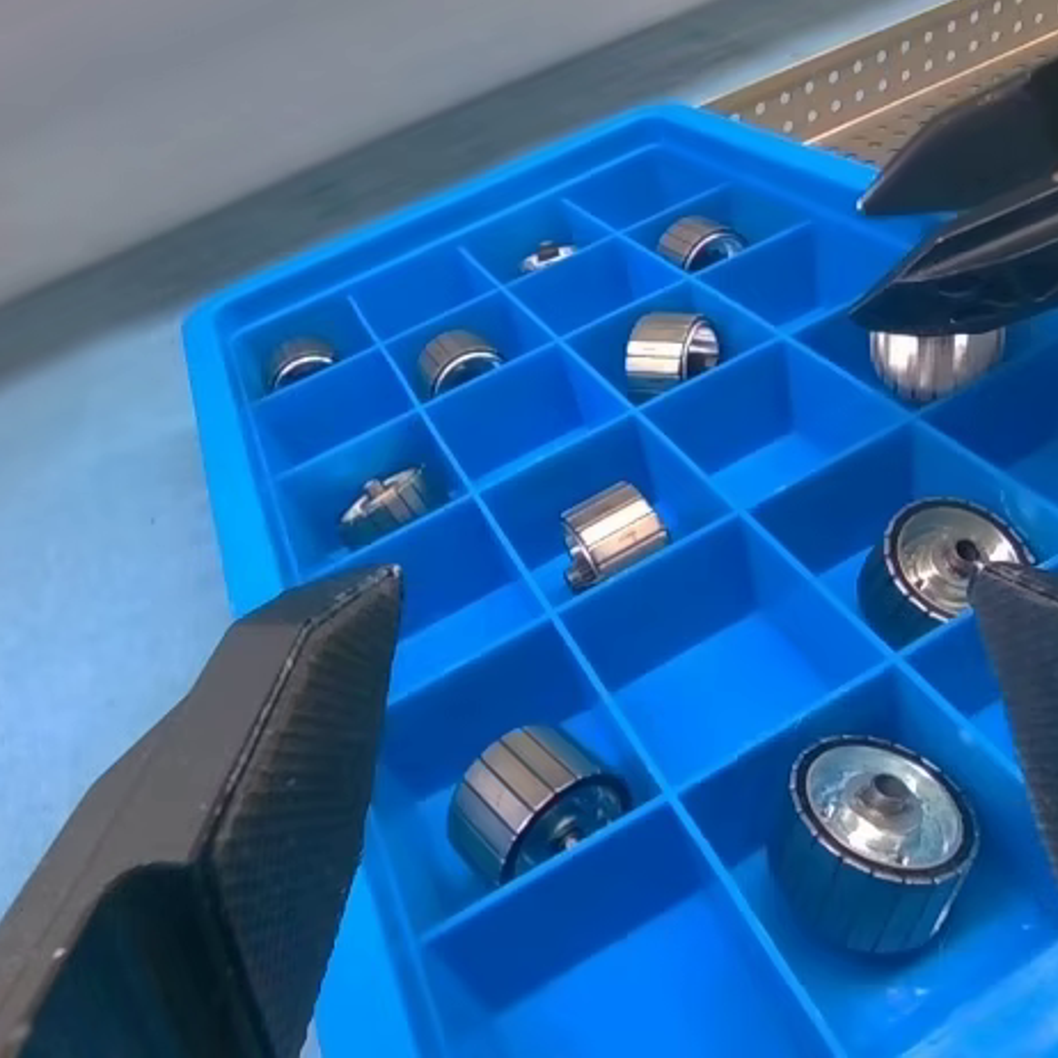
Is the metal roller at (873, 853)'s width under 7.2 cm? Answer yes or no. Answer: Yes.
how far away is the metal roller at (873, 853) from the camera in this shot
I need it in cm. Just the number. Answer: 15.4
